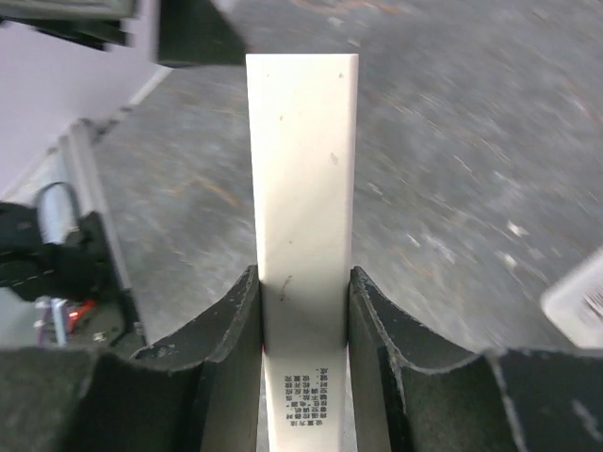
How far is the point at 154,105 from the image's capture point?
0.590 meters

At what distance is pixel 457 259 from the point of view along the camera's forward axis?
1.023 ft

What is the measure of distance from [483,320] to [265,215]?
23.4 cm

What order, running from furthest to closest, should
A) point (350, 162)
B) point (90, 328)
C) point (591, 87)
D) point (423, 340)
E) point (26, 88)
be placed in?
point (26, 88) → point (90, 328) → point (591, 87) → point (350, 162) → point (423, 340)

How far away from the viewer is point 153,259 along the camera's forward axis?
484mm

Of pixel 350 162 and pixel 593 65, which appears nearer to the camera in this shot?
pixel 350 162

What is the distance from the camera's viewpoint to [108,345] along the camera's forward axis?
18.11 inches

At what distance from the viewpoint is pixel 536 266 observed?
28.3 cm

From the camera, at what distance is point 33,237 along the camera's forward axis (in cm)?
42.1

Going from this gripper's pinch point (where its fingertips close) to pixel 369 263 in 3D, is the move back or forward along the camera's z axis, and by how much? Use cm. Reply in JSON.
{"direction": "forward", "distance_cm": 19.7}

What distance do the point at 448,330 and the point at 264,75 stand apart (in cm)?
25.5

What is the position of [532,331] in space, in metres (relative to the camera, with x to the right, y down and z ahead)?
(0.158, 0.072, 0.271)

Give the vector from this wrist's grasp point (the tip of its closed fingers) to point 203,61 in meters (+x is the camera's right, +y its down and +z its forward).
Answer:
(-0.066, -0.124, 0.116)

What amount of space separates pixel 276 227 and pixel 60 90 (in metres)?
0.678

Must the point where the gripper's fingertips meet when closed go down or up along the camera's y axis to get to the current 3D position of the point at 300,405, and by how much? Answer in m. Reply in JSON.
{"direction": "down", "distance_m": 0.045}

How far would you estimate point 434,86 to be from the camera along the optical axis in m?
0.373

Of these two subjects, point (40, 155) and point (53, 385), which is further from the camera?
point (40, 155)

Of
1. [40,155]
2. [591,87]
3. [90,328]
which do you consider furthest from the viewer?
[40,155]

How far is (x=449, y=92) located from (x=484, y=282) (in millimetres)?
174

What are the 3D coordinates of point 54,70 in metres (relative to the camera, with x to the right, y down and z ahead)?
(-0.372, -0.235, 0.619)

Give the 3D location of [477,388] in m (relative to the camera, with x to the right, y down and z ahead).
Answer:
(0.017, 0.016, 0.040)

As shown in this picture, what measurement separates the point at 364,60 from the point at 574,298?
0.299 m

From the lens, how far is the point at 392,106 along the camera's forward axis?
0.388 meters

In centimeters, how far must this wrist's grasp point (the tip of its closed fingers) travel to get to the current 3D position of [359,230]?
21.9

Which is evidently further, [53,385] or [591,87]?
[591,87]

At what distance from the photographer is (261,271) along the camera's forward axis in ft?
0.411
